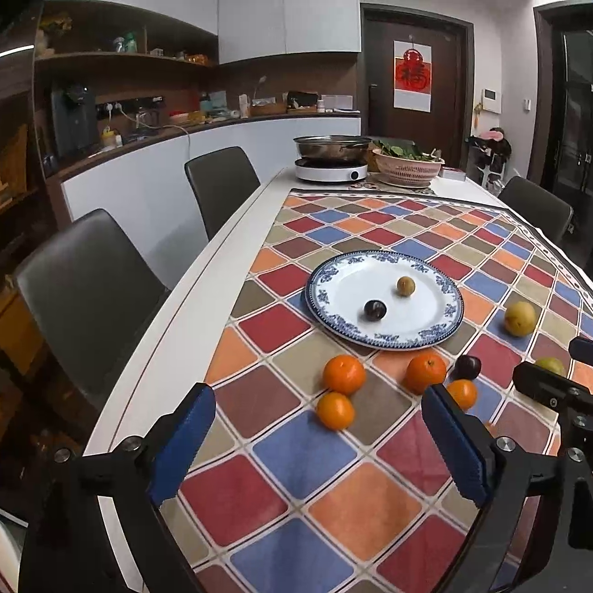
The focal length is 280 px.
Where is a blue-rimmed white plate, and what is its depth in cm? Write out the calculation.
Position in the image: (421, 319)
Opposite edges: (305, 287), (463, 312)
Span in pixels = sqrt((463 - 305)**2 + (312 - 287)**2) = 160 px
Physical span ~ 21.6 cm
Distance from the camera = focal length * physical span / span in pixels = 280 * 21.6 / 160 = 37.8 cm
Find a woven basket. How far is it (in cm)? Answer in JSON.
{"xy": [406, 171], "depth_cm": 76.8}
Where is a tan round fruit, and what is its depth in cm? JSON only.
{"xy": [406, 287], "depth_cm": 36.5}
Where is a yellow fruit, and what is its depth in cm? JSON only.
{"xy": [520, 318], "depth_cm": 29.2}
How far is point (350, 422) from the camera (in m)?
0.231
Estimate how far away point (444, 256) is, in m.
0.479
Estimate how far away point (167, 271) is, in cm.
112.3
